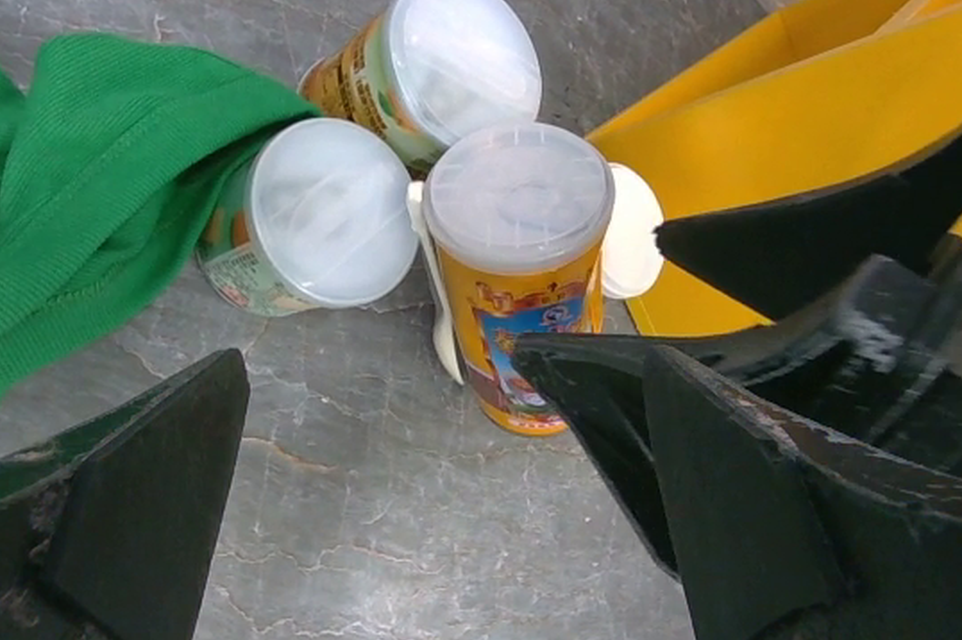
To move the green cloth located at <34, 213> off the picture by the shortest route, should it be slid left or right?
left
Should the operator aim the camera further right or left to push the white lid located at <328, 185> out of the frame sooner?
right
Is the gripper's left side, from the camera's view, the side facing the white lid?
yes
